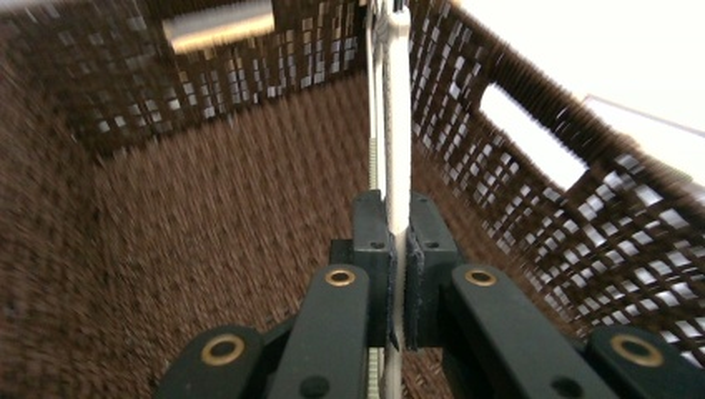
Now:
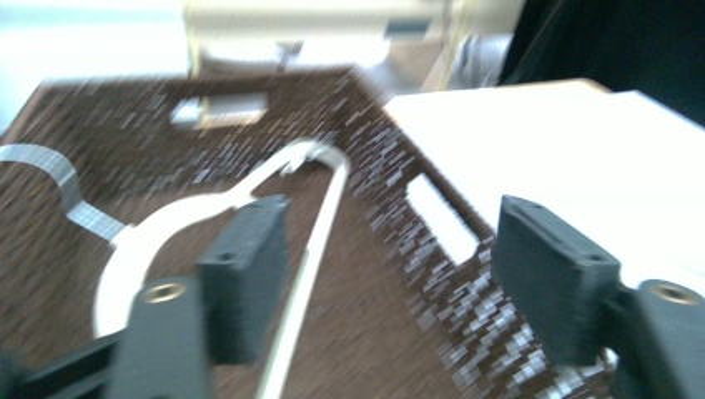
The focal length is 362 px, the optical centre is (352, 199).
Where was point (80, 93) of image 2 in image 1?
[42, 17]
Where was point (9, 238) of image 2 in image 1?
[30, 233]
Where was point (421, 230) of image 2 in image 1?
[501, 145]
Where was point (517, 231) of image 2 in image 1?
on the gripper
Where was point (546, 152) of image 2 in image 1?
[589, 27]
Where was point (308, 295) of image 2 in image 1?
hidden
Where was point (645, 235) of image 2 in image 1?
out of view
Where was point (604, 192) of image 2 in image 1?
[658, 68]
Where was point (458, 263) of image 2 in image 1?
[560, 182]
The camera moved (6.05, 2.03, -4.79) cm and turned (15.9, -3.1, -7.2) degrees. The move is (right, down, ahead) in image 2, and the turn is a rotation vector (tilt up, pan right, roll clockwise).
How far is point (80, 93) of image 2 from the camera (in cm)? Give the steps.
In image 1: (42, 17)
Lens distortion: small
Without the rotation = (42, 17) rotated by (-15.9, 3.1, 7.2) degrees = (118, 104)
Parallax in x = 118 - 80 = 38 px
Pixels from centre = 118 - 352 = -234 px
Depth = (focal length × move right - pixels from centre × move ahead) / parallax = (362 × 6.05 - (-234) × (-4.79)) / 38 = (2190.1 - 1120.86) / 38 = 1069.24 / 38 = 28.1 cm
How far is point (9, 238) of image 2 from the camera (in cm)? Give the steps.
In image 1: (30, 233)
Lens distortion: small
Without the rotation = (30, 233) rotated by (-15.9, 3.1, 7.2) degrees = (41, 294)
Parallax in y = 294 - 238 = 56 px
Pixels from centre = 294 - 199 = 95 px
Depth = (focal length × move down - pixels from centre × move ahead) / parallax = (362 × 2.03 - 95 × (-4.79)) / 56 = (734.86 - (-455.05)) / 56 = 1189.91 / 56 = 21.2 cm
